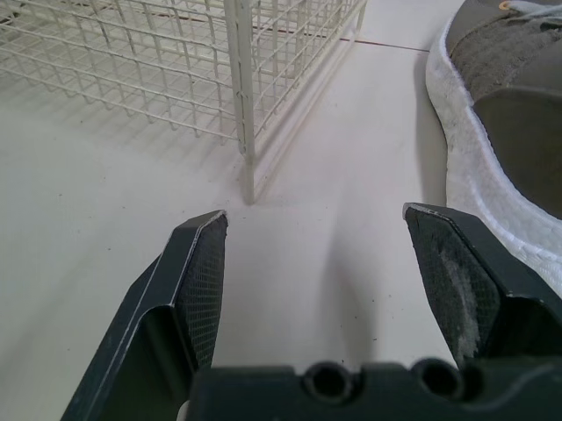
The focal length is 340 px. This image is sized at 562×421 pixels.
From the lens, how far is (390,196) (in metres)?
0.172

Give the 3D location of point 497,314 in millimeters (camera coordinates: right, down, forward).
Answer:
(40, 20, 61)

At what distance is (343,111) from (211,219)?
0.155 metres

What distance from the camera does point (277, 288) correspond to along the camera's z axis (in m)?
0.138

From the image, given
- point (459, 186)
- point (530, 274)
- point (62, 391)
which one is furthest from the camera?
point (459, 186)

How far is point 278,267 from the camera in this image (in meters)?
0.143

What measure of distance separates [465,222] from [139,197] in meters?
0.143

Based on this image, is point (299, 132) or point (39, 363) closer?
point (39, 363)

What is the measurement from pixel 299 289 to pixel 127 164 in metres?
0.113

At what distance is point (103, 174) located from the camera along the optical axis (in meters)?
0.175

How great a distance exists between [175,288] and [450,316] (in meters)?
0.060

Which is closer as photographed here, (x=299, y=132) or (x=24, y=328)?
(x=24, y=328)

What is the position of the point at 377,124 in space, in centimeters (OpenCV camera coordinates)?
(6.1, -5.1, 20.9)

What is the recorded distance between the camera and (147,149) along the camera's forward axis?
18.7 cm

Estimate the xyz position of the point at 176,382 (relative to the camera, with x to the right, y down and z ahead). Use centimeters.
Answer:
(-2.0, 3.5, 6.6)

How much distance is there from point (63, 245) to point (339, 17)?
9.03 inches

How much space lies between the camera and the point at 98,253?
147 millimetres

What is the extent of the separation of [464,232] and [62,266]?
15.0cm

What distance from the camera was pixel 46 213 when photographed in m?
0.159

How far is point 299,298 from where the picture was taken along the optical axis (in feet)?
0.444

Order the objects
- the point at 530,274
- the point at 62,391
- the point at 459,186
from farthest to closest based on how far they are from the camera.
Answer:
the point at 459,186
the point at 62,391
the point at 530,274

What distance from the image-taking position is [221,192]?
17.0 centimetres

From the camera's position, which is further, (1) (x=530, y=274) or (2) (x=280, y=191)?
(2) (x=280, y=191)
